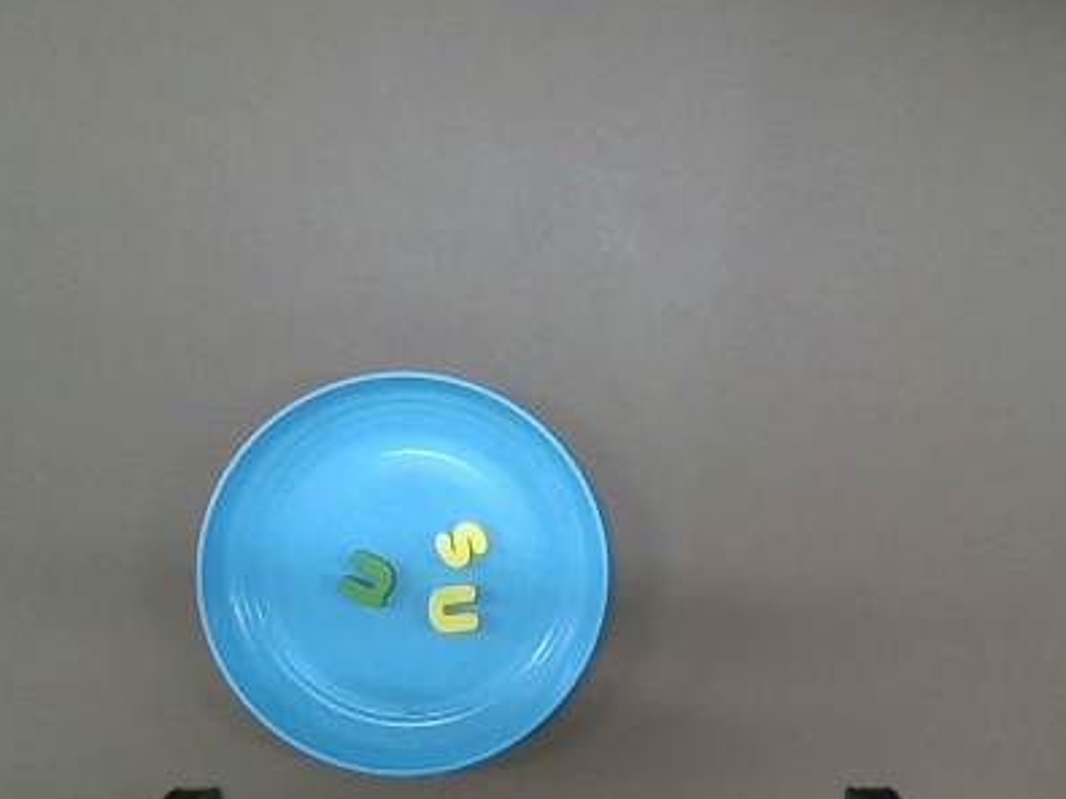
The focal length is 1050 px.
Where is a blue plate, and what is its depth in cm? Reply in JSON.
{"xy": [376, 462], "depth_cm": 52.5}
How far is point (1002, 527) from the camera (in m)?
0.550
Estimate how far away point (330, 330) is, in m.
0.526
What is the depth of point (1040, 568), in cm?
55.2
